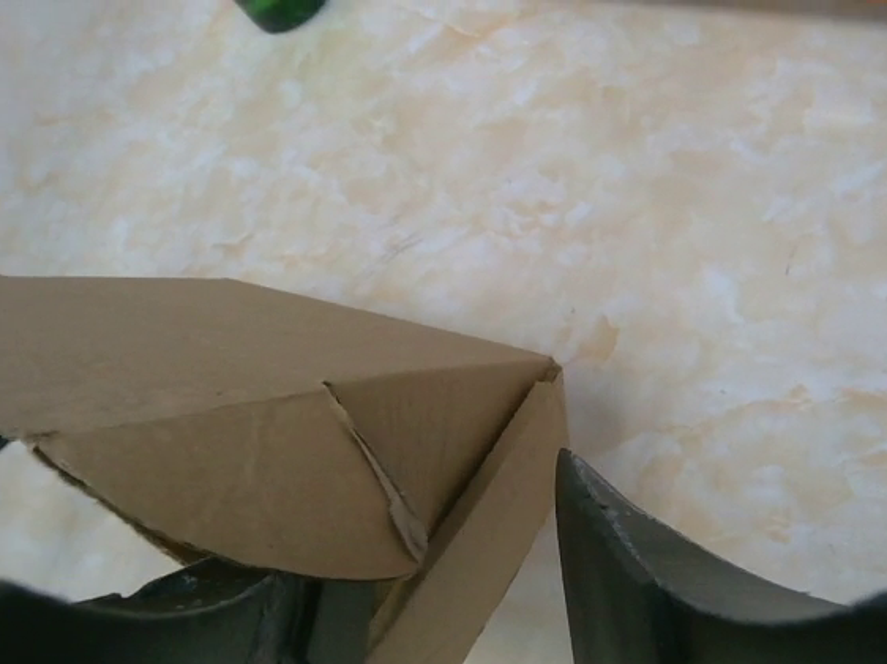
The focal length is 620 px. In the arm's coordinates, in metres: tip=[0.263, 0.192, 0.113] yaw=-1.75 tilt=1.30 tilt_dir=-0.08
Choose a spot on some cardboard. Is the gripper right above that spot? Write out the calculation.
Cardboard: pixel (261, 426)
Where the gripper would land: (503, 493)
Gap right in the picture ≈ -0.014 m
Gap up in the picture ≈ -0.009 m, after correcting for the viewing angle (in raw pixels, the point is above the landing spot)
Picture right, in the arm's axes = (cos(yaw), sin(yaw)) = (cos(-1.75), sin(-1.75)) = (-0.178, -0.984)
Picture up, in the arm's axes = (-sin(yaw), cos(yaw)) = (0.984, -0.178)
Move = gap right × picture right + gap up × picture up = -0.014 × (-0.178, -0.984) + (-0.009) × (0.984, -0.178) = (-0.006, 0.015) m
Target = tip + move = (0.263, 0.192) + (-0.006, 0.015) = (0.257, 0.207) m
Distance to move = √((-0.006)² + 0.015²) = 0.016 m
Lined up (within 0.02 m)? 0.016 < 0.02, so yes
